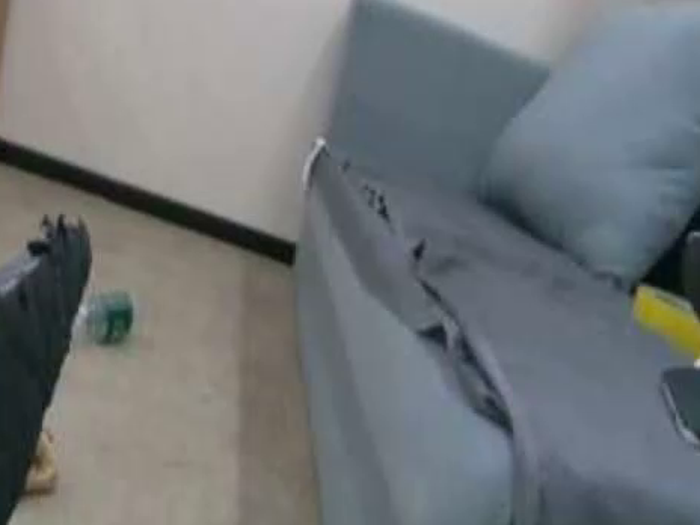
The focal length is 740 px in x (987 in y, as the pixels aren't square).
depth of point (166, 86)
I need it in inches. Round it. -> 74 in.
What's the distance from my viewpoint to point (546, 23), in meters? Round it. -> 1.98 m.
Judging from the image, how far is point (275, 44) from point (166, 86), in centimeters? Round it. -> 29 cm.
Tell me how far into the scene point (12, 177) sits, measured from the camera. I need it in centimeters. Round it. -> 176 cm.
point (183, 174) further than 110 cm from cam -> Yes.
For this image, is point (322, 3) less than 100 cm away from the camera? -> No.
